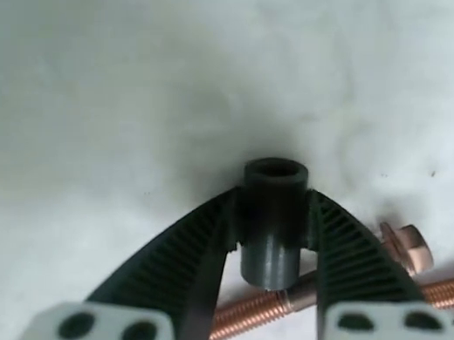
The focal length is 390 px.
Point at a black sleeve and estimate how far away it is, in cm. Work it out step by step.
Pixel: (274, 228)
Edges: (269, 289), (275, 158)
Apparent span = √((275 - 269)² + (289 - 158)²) = 131 px
Real span ≈ 4.3 cm
Depth = focal length · real span / apparent span = 390 · 4.3 / 131 = 12.8 cm
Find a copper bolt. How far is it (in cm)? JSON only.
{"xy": [249, 315], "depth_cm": 14.9}
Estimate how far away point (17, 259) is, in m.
0.142
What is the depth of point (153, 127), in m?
0.133
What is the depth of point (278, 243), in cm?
12.2
